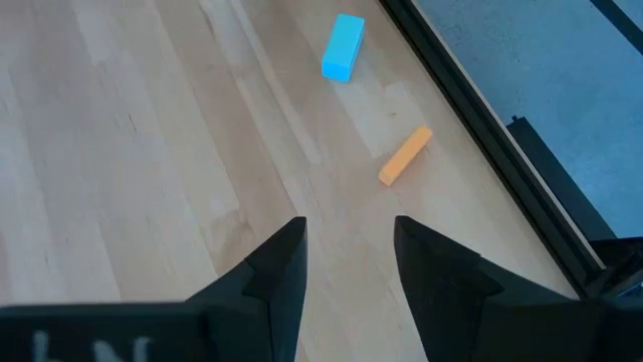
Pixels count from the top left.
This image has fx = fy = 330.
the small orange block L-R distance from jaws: Right 3.1 inches
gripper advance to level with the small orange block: 7.9 inches
